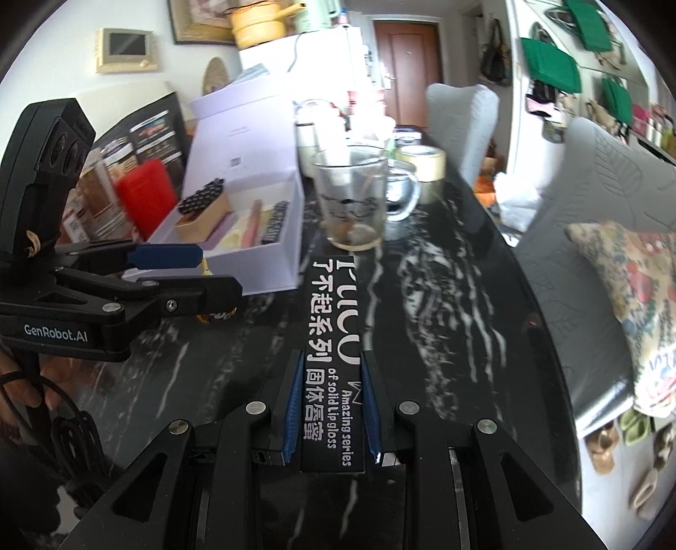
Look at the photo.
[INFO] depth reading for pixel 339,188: 24.7 cm
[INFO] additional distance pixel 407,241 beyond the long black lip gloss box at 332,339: 19.1 cm
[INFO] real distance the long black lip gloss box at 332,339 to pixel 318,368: 1.6 cm
